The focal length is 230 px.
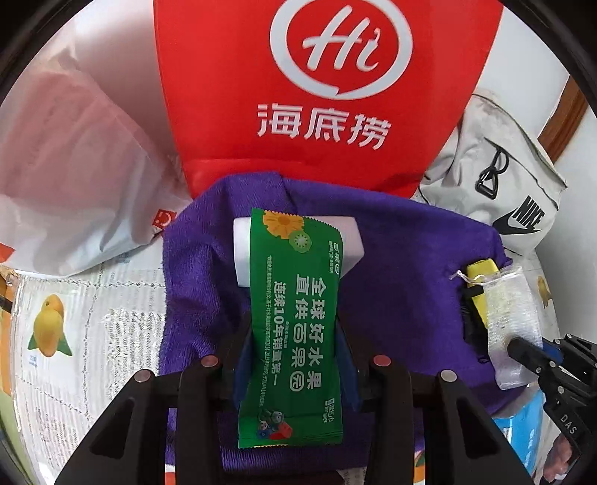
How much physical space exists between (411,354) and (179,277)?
18.2cm

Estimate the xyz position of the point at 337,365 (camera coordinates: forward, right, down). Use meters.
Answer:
(0.100, 0.021, 0.051)

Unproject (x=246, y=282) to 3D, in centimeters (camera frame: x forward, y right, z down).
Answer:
(15.2, -3.2, 1.6)

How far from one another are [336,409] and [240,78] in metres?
0.20

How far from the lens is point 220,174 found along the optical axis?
175mm

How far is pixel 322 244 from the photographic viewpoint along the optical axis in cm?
11.9

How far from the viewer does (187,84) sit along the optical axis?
0.334ft

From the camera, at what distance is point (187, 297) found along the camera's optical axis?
4.80 inches

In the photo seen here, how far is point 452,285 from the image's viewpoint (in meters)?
0.20

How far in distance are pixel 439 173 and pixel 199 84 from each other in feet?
0.86

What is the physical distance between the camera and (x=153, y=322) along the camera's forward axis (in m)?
0.15

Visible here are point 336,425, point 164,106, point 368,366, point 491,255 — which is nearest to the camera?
point 368,366

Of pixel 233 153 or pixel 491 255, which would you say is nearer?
pixel 233 153

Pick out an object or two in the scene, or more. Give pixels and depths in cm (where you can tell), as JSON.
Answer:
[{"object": "white plastic bag", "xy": [75, 168]}, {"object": "white block", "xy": [243, 246], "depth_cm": 12.6}, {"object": "green wet-wipe packet", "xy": [295, 299], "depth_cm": 10.7}, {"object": "purple towel", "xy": [403, 269], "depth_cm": 19.7}]

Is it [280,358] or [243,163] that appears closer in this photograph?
[280,358]

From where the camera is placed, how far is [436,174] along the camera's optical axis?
226 millimetres

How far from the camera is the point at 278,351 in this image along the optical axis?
0.328ft

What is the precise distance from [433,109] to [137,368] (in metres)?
0.29
